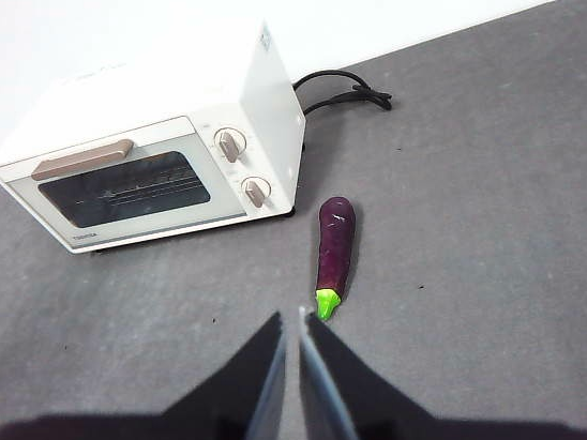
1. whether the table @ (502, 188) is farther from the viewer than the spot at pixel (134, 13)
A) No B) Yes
A
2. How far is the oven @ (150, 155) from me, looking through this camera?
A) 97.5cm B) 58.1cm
B
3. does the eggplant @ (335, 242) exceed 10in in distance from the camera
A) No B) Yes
B
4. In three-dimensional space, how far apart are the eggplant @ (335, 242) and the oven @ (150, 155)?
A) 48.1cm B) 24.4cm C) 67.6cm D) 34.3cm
B
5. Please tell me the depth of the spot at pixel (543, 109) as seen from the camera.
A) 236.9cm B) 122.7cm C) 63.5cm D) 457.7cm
C
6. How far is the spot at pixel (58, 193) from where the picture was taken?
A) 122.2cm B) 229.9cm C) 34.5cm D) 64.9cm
D
